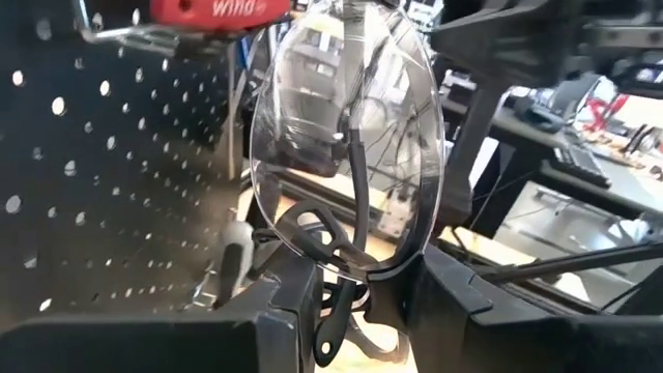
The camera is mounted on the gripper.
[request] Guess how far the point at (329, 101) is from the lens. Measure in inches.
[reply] Its depth is about 3.3 in.
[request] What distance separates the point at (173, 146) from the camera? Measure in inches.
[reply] About 8.7 in from the camera.
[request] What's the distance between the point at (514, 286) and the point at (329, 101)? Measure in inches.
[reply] Around 26.1 in.
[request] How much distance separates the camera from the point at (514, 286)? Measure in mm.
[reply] Estimated at 620 mm.
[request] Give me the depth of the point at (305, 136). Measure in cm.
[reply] It's 8.8 cm away.
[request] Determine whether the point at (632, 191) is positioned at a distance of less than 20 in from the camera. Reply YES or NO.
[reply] NO
